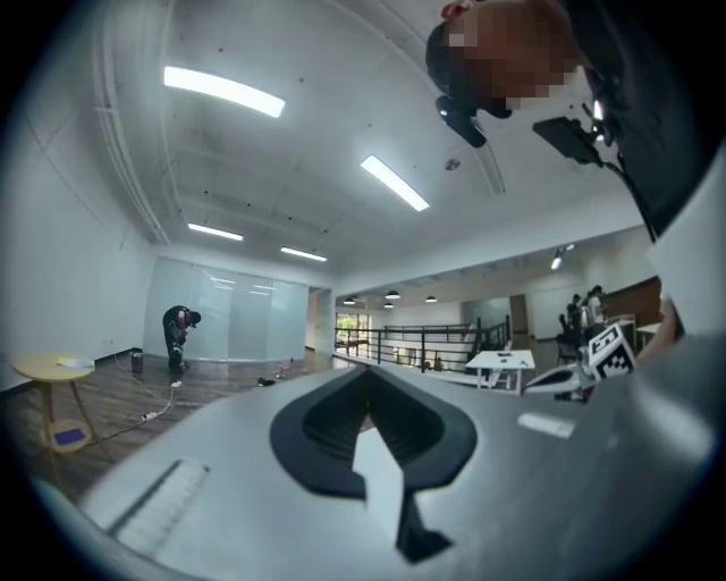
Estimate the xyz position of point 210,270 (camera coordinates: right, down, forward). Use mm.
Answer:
(-3590, -353, 3211)

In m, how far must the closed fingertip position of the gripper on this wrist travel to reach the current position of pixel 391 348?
4.325

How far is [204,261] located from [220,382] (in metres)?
2.792

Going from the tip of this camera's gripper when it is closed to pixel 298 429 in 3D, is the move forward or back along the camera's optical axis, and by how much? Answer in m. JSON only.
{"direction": "back", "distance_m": 0.063}

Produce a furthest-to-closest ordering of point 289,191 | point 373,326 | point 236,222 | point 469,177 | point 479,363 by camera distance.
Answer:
point 373,326 > point 236,222 > point 289,191 > point 469,177 > point 479,363

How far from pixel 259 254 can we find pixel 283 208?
151.0cm

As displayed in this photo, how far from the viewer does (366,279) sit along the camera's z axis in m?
4.561

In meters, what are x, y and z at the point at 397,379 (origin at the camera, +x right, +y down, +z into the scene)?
(0.016, 0.046, 0.077)

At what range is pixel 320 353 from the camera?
5.209 meters

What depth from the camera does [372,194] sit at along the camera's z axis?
3.028 m

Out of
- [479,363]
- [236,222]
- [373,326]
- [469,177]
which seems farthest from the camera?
[373,326]

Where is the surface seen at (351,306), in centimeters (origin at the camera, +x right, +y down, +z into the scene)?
(-41.5, 64.2, 515.8)

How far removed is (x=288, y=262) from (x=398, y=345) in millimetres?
3682

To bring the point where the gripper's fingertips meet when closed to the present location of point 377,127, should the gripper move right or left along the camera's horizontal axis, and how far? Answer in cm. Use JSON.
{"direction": "right", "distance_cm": 15.0}

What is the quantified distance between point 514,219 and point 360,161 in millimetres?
2606

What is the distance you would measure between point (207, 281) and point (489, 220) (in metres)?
5.860

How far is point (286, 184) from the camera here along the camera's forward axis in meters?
2.685

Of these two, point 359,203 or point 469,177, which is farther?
point 359,203

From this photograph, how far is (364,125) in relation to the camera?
5.607 ft

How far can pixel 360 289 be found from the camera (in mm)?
4693

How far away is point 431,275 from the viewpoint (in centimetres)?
321.0

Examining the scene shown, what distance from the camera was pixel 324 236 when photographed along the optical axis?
4.307 metres

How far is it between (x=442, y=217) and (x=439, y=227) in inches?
8.94

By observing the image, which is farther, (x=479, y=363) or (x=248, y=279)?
(x=248, y=279)

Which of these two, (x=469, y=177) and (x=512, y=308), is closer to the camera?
(x=469, y=177)

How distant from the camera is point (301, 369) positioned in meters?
3.414

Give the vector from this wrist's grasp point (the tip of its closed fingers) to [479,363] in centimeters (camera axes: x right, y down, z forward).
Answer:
(102.7, 65.3, 120.2)
